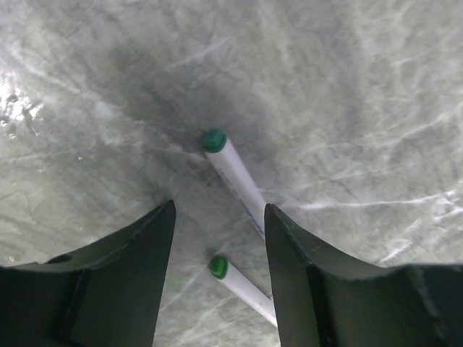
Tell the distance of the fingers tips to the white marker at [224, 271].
51mm
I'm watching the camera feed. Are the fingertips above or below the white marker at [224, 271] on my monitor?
above
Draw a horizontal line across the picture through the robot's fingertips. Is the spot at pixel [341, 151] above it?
yes
